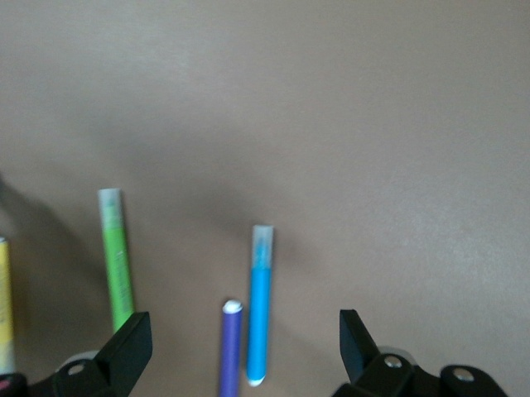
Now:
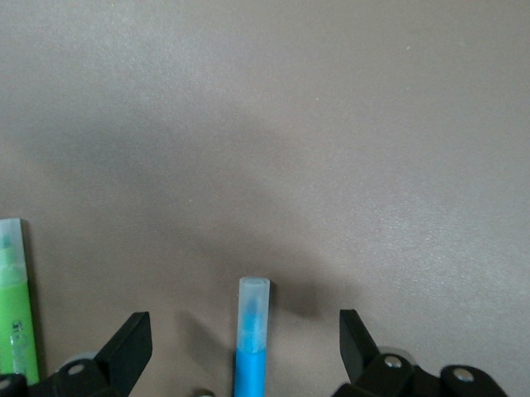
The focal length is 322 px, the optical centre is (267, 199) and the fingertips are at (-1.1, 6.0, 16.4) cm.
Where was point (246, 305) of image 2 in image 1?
[258, 240]
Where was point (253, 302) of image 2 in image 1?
[262, 238]
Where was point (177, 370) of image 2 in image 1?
[214, 283]
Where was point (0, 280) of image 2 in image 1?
[109, 226]
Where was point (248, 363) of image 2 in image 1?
[258, 276]
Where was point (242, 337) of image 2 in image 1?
[255, 260]
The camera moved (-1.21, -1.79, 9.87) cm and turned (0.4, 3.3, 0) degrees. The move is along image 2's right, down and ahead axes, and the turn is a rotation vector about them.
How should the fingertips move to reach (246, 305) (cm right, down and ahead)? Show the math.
Same point in image 1: (258, 240)
Lens distortion: small
Corrected for the turn = (258, 240) rotated by (-0.4, -3.3, 0) degrees = (239, 242)
Parallax in y = 242 - 305 = -63 px
Pixels from centre = 242 - 199 = 43 px
Depth = (focal length * move down - pixels from centre * move ahead) / parallax = (322 * (-1.79) - 43 * 9.87) / (-63) = (-576.38 - 424.41) / (-63) = -1000.79 / (-63) = 15.9 cm
Right of the camera = (x - centre x) * depth / focal length = (246 - 267) * 15.9 / 322 = -1.0 cm
Down from the camera = (y - centre y) * depth / focal length = (305 - 199) * 15.9 / 322 = 5.2 cm
Offset = (right, down, depth) - fingertips = (-1.0, 5.2, 15.9) - (-1.1, 6.0, 16.4) = (0.1, -0.8, -0.5) cm
Between the fingers? yes
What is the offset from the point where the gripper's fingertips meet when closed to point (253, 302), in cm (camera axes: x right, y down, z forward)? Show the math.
Same point in image 1: (262, 238)
Lens distortion: small
Corrected for the turn = (262, 238) rotated by (-0.4, -3.3, 0) degrees = (243, 240)
Parallax in y = 240 - 302 = -62 px
Pixels from centre = 240 - 199 = 41 px
Depth = (focal length * move down - pixels from centre * move ahead) / parallax = (322 * (-1.79) - 41 * 9.87) / (-62) = (-576.38 - 404.67) / (-62) = -981.05 / (-62) = 15.8 cm
Right of the camera = (x - centre x) * depth / focal length = (253 - 267) * 15.8 / 322 = -0.7 cm
Down from the camera = (y - centre y) * depth / focal length = (302 - 199) * 15.8 / 322 = 5.1 cm
Offset = (right, down, depth) - fingertips = (-0.7, 5.1, 15.8) - (-1.1, 6.0, 16.4) = (0.4, -0.9, -0.6) cm
Between the fingers? yes
